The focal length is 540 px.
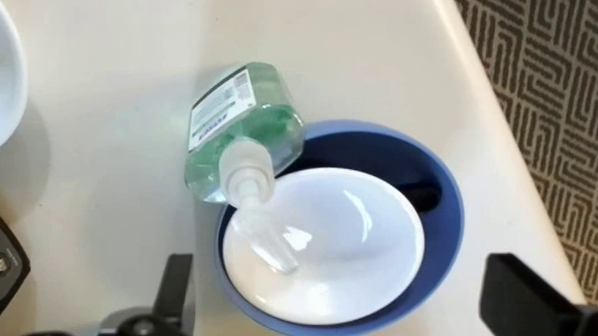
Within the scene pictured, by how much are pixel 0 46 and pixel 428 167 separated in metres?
0.281

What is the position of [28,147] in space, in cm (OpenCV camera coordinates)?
(-19.5, -1.5, 37.0)

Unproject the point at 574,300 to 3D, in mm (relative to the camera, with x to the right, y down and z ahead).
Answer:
(246, 121, 507)

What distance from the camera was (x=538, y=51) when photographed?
1.396m

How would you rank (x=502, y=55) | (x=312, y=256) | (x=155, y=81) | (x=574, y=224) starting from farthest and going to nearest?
(x=574, y=224)
(x=502, y=55)
(x=312, y=256)
(x=155, y=81)

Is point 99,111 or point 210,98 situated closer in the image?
point 210,98

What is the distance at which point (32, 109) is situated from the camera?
1.181ft

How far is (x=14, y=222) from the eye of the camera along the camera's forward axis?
391 mm

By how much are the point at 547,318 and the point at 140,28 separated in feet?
0.989

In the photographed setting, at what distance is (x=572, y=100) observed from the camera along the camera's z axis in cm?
146.4

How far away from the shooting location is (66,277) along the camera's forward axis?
418 mm

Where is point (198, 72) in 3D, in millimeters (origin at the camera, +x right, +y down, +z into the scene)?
(-69, -65, 368)

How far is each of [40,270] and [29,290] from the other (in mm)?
23

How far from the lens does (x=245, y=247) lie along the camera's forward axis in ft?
1.202

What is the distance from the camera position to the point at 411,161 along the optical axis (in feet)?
1.177

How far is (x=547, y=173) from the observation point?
5.068 ft

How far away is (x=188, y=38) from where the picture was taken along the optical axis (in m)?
0.358

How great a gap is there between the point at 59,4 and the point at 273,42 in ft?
0.460

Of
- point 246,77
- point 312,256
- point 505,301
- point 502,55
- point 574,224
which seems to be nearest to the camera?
point 505,301

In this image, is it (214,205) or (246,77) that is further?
(214,205)

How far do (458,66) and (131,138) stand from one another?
0.775 ft

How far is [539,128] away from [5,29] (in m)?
1.416
